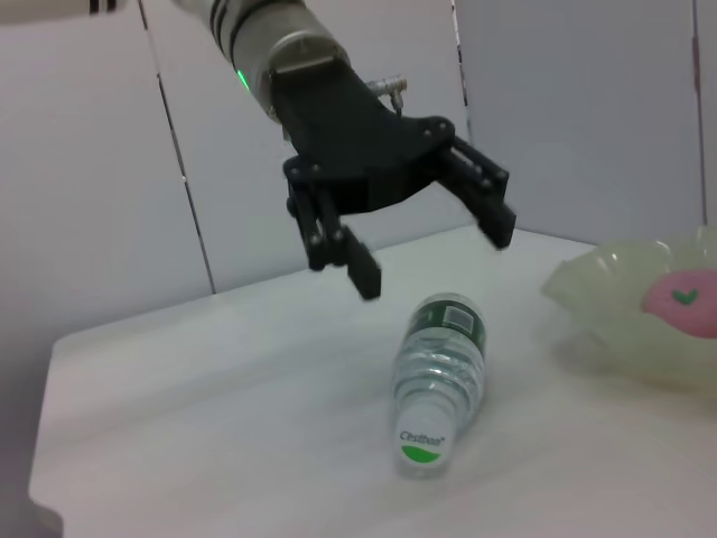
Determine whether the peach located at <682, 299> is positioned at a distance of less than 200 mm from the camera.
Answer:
No.
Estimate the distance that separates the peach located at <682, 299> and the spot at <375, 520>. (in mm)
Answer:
They're about 266 mm apart.
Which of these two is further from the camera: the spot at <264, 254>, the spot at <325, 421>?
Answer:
The spot at <264, 254> is more distant.
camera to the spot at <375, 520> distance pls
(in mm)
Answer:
The spot at <375, 520> sits about 365 mm away.
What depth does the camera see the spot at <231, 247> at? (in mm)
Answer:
Close to 895 mm.
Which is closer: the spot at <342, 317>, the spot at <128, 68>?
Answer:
Looks like the spot at <342, 317>.
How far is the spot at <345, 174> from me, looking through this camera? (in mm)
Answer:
Looks like 330 mm.
